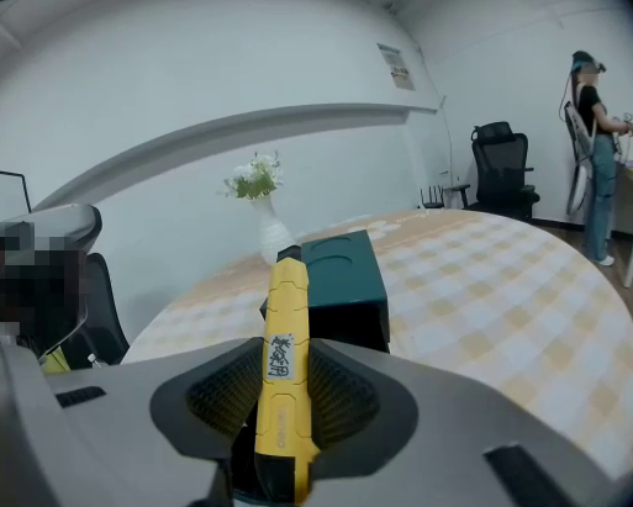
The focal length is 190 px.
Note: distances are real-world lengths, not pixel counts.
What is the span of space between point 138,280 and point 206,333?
1.059 meters

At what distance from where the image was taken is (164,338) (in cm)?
29.9

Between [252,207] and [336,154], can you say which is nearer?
[252,207]

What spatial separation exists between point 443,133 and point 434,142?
23.5 cm

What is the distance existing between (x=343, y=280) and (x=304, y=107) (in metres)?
1.341

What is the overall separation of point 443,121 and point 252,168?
268.7 cm

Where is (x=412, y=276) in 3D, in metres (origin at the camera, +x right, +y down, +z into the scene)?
(0.166, 0.040, 0.308)

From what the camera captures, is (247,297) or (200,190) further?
(200,190)

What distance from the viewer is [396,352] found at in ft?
0.629

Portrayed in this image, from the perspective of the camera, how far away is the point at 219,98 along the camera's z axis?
0.785 metres

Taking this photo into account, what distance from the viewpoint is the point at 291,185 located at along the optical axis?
4.127ft

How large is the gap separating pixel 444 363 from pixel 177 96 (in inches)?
56.03

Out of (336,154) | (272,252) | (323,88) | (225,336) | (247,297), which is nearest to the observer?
(225,336)

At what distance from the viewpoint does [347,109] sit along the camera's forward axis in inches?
52.06

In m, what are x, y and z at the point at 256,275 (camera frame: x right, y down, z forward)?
(-0.170, 0.064, 0.504)

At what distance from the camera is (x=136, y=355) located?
250mm

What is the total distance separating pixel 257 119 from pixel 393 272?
1256 mm

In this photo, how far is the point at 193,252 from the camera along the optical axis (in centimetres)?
100.9

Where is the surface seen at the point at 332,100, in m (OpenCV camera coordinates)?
(0.148, -1.099, 1.125)

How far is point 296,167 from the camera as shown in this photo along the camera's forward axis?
1.252 m

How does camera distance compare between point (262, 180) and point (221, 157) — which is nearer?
point (262, 180)

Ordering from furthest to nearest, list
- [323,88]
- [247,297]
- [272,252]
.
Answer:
[323,88]
[272,252]
[247,297]

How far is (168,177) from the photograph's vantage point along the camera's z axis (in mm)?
857
